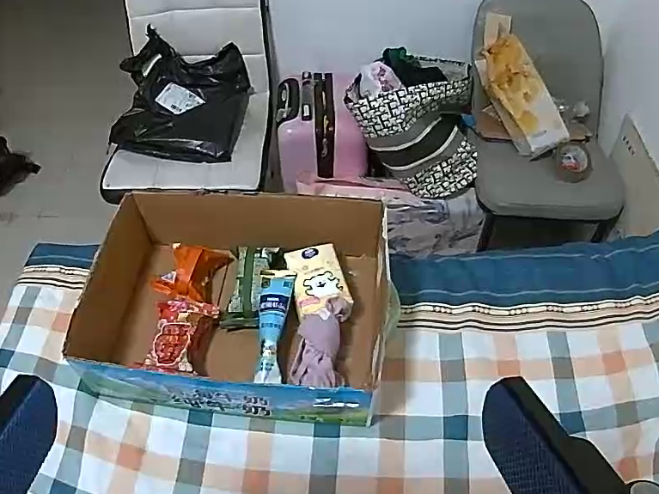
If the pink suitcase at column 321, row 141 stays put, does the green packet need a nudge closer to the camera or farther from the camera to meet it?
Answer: Farther.
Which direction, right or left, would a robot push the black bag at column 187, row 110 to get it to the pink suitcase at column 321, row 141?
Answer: Right.
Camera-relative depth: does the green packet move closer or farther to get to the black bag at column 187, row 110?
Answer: Farther.
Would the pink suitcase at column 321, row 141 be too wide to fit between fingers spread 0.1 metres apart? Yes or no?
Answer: Yes.
